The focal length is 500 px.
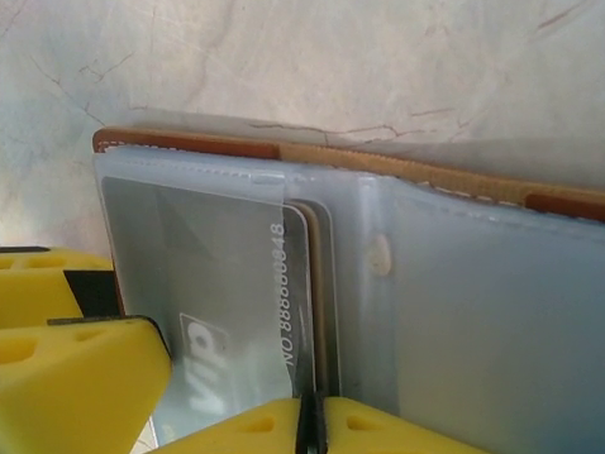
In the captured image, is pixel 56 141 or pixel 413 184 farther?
pixel 56 141

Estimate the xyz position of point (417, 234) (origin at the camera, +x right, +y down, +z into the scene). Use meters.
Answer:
(0.016, 0.001, 0.069)

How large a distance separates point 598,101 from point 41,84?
0.474ft

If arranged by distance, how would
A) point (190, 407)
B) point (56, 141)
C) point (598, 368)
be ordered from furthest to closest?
1. point (56, 141)
2. point (190, 407)
3. point (598, 368)

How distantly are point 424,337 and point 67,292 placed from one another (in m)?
0.100

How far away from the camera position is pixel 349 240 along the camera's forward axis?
0.077 metres

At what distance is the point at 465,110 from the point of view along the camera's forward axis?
0.065 meters

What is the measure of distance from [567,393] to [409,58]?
0.048 meters

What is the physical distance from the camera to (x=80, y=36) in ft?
0.400

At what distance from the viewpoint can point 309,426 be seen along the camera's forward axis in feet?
0.277

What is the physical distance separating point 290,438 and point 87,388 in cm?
4.3

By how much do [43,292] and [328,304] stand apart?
0.086 m

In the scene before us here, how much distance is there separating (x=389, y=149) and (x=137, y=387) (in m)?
0.071

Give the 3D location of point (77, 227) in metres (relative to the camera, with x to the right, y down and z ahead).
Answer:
(-0.072, 0.000, 0.160)

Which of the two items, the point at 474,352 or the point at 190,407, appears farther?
the point at 190,407

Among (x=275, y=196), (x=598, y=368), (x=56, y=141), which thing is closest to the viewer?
(x=598, y=368)

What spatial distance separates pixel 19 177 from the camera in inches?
7.14

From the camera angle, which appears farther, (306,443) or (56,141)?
(56,141)

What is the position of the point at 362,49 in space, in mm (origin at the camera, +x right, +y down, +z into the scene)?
(9, -25, 72)

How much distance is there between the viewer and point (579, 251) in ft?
0.183

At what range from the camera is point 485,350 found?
0.067m

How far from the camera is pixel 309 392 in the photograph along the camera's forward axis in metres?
0.088

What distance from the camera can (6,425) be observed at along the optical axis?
0.254 feet
